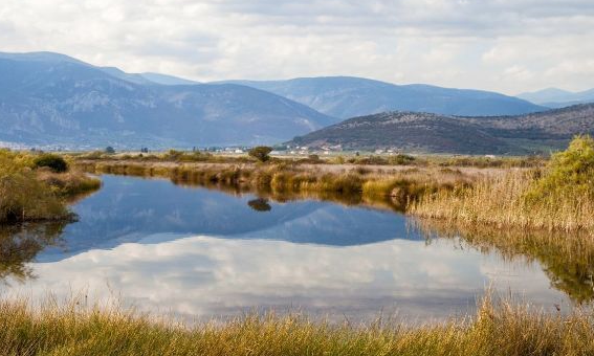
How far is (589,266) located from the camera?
17.4m

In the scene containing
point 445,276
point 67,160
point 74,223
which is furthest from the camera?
point 67,160

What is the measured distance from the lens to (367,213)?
31.5 meters

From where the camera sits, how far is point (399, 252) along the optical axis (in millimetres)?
20462

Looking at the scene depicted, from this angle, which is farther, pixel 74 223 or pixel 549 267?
pixel 74 223

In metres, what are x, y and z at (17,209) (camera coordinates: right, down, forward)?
(-10.35, 1.18, 26.95)

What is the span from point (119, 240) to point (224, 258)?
520cm

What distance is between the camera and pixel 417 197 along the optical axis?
35.8 metres

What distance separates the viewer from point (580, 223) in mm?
21572

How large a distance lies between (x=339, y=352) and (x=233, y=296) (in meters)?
6.61

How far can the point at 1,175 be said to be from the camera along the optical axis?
27.4 meters

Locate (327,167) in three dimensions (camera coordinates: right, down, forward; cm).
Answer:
(249, -90, 5844)

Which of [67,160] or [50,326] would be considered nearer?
[50,326]

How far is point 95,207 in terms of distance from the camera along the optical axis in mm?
34142

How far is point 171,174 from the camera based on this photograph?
6061 centimetres

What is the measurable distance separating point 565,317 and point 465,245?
10.8m

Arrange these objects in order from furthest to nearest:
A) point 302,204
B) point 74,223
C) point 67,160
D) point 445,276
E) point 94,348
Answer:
1. point 67,160
2. point 302,204
3. point 74,223
4. point 445,276
5. point 94,348

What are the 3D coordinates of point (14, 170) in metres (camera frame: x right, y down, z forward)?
(-10.92, -0.31, 28.08)

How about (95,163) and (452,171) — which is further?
(95,163)

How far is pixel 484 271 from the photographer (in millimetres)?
17185

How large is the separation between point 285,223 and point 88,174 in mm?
33742

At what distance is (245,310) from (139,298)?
251 cm

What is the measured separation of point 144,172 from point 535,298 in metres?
53.6
